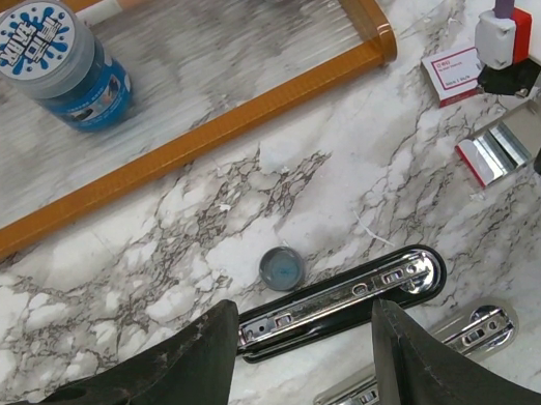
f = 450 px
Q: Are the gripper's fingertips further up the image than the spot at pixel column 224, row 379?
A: Yes.
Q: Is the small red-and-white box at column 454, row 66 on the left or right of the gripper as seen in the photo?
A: Right.
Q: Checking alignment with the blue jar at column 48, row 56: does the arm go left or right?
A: Left.
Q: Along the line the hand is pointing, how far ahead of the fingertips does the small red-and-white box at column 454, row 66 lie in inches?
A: 9.9 inches.
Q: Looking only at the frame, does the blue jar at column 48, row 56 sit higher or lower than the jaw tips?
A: Higher.
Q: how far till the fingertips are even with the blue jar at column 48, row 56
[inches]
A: 8.0 inches.
